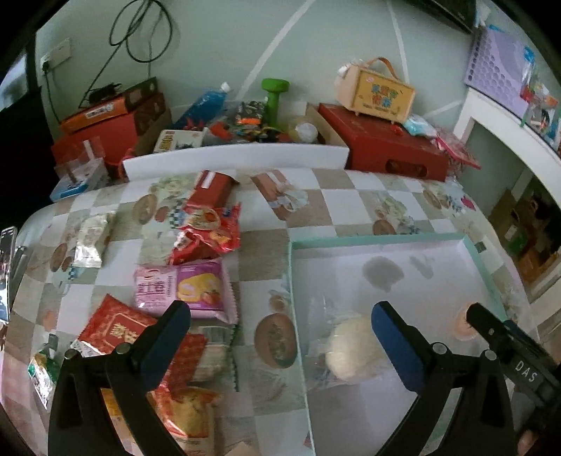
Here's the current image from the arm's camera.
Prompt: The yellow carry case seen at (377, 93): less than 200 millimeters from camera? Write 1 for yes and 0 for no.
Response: 0

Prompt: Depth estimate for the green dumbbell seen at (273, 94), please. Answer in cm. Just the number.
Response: 46.8

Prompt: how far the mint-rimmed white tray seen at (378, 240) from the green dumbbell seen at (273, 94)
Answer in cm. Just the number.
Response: 46.7

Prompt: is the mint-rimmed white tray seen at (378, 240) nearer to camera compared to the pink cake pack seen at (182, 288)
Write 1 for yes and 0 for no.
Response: 0

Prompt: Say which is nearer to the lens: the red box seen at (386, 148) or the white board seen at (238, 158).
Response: white board

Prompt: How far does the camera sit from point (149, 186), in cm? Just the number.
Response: 28.0

